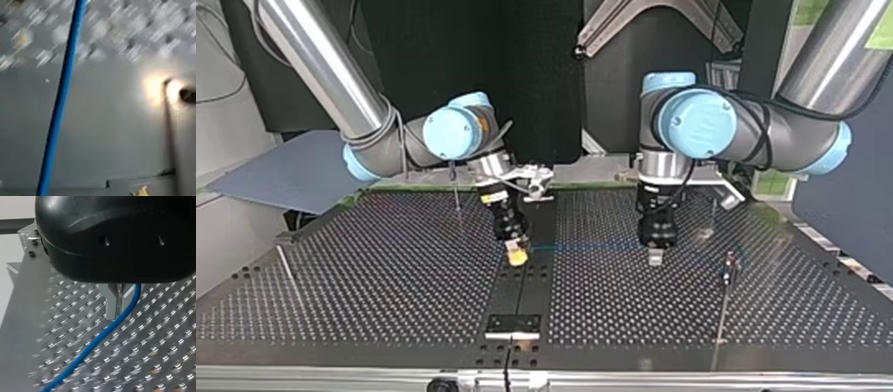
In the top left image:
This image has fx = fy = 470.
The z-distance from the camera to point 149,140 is 25 centimeters.
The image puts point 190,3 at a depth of 25 centimeters.
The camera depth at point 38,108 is 23 centimeters.
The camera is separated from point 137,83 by 24 centimeters.
